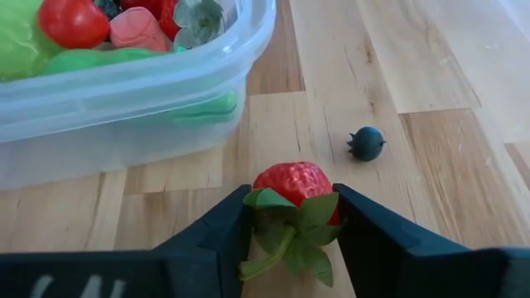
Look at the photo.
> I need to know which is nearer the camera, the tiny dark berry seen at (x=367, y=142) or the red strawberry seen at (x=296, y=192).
red strawberry
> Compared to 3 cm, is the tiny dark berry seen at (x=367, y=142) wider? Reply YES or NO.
NO
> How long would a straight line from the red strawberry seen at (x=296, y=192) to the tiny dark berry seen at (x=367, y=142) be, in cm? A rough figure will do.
4
